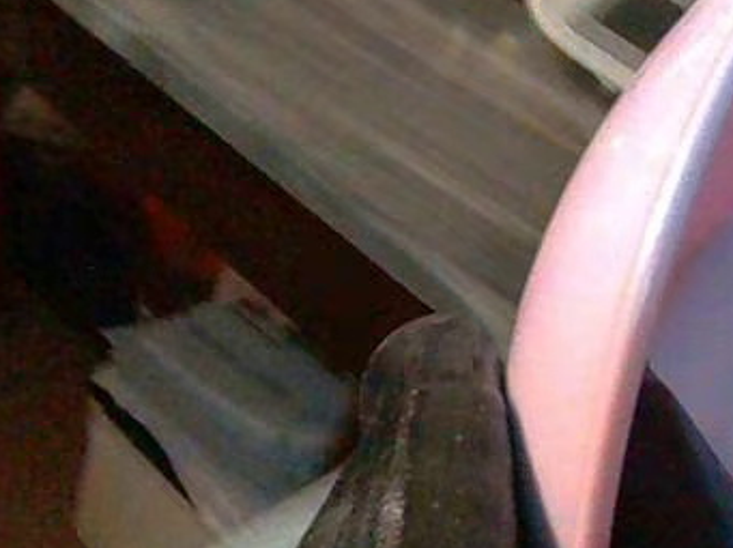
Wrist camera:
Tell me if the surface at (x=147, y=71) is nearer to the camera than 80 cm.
yep
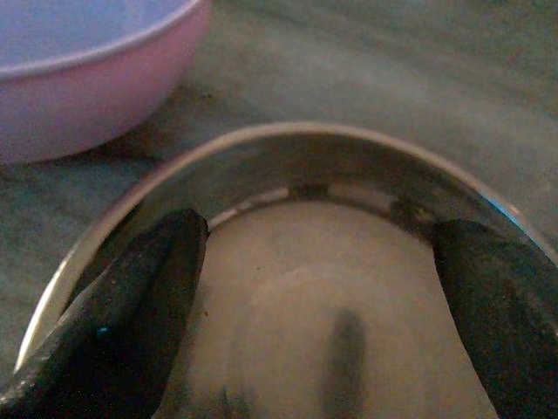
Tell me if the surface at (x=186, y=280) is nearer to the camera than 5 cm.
nope
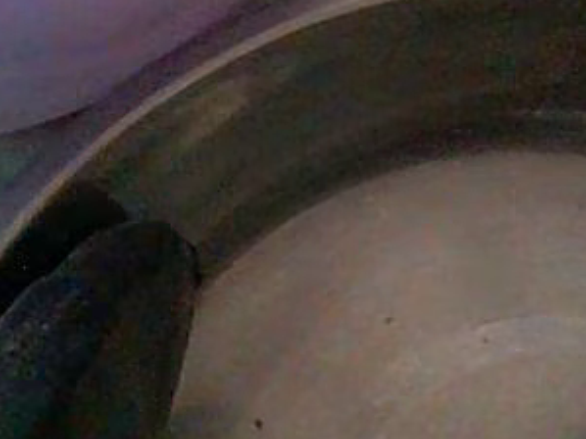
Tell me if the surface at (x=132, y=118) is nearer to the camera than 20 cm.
yep
